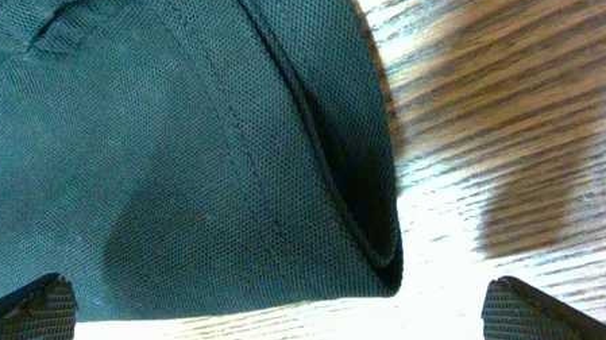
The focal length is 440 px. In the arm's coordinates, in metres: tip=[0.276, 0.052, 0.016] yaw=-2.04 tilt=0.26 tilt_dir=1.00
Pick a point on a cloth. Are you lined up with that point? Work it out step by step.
Cloth: at (118, 122)
Going straight down, the gripper lands at: (290, 263)
Error right in the image ≈ -0.051 m
Error up in the image ≈ 0.027 m
Image right, in the arm's axes = (cos(yaw), sin(yaw)) = (cos(-2.04), sin(-2.04)) = (-0.452, -0.892)
Image up, in the arm's axes = (-sin(yaw), cos(yaw)) = (0.892, -0.452)
Move = error right · image right + error up · image up = -0.051 · (-0.452, -0.892) + 0.027 · (0.892, -0.452) = (0.047, 0.033) m
Target = tip + move = (0.276, 0.052) + (0.047, 0.033) = (0.323, 0.085) m
Length of the move = √(0.047² + 0.033²) = 0.057 m
Lined up (within 0.02 m)? 0.057 ≥ 0.02, so no
